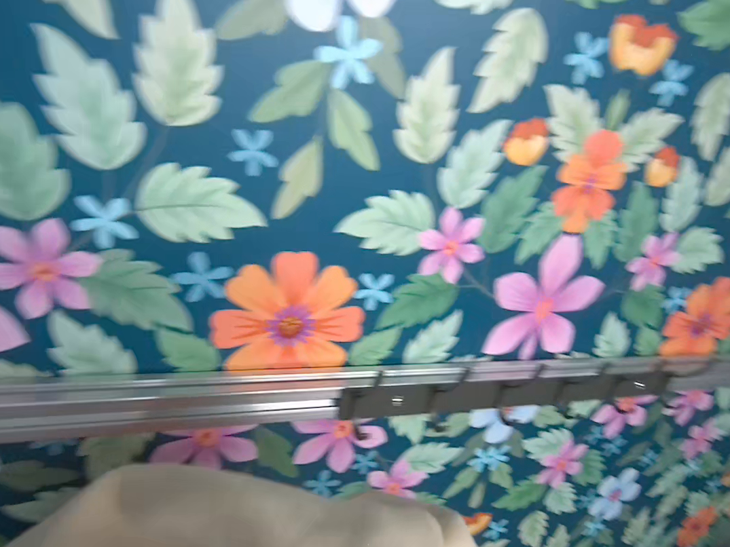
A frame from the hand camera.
How much distance separates the camera from pixel [104, 163] in inches? Just the number.
11.5
How much distance separates the camera from pixel [328, 243] in inches? Just the number.
13.9
How much distance separates the camera from pixel [160, 399] in inches? Just the number.
13.2
How much distance separates the camera from pixel [413, 189] in inches? Just the number.
14.1
How much distance separates the camera from pixel [497, 292] in inches? Just the number.
16.7
How much distance separates the camera from pixel [60, 450] in inches? Just the number.
13.7
What distance is pixel [385, 431] from the camera at in inches? Just the number.
17.7
